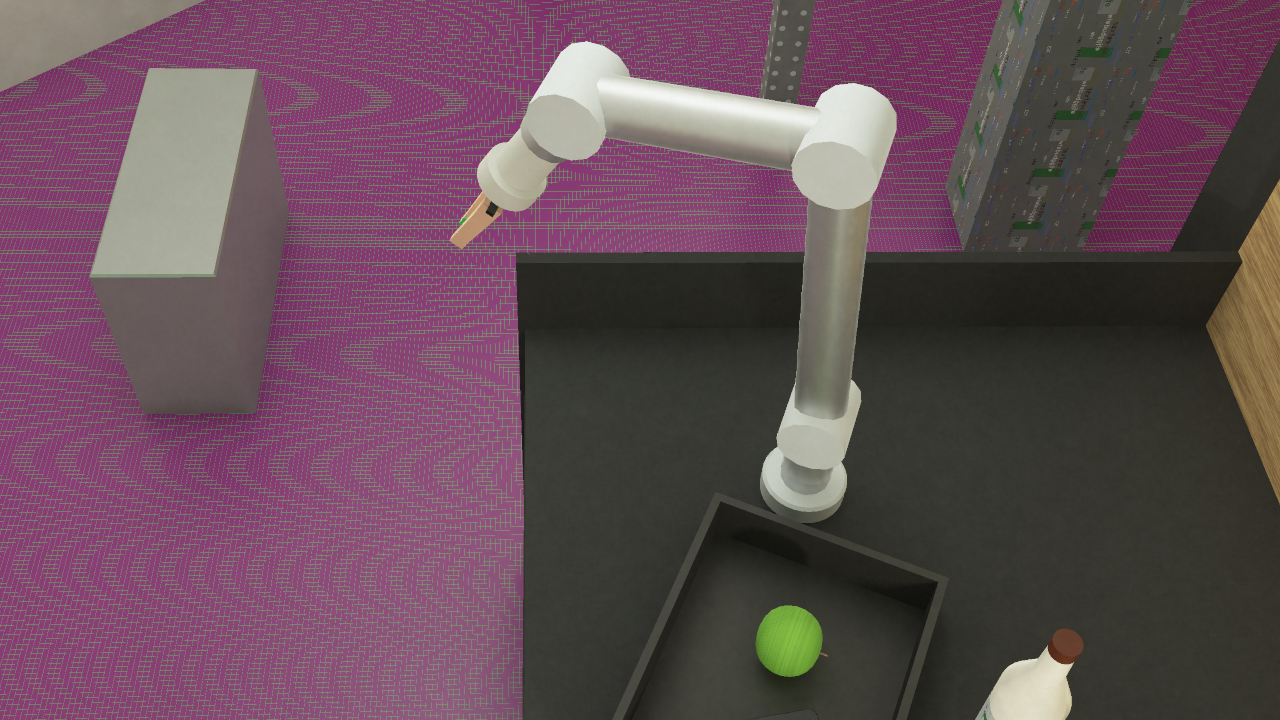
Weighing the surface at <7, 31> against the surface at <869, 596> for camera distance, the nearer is the surface at <869, 596>.
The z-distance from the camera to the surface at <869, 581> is 165 cm.
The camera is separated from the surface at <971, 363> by 191 cm.
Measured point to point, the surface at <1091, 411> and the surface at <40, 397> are 192 cm apart.
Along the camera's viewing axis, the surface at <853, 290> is 143 cm out.
